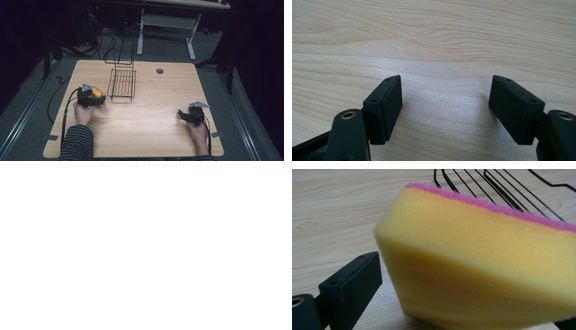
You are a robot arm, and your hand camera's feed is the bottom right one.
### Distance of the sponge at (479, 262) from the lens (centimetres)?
4.4 centimetres.

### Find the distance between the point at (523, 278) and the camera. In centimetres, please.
I'd say 4.2 centimetres.

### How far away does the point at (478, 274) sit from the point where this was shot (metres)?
Roughly 0.045 metres.

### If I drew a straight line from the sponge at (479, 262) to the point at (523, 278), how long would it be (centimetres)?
Approximately 1.3 centimetres.

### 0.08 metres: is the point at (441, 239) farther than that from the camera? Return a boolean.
false

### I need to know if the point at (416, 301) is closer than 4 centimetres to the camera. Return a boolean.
false

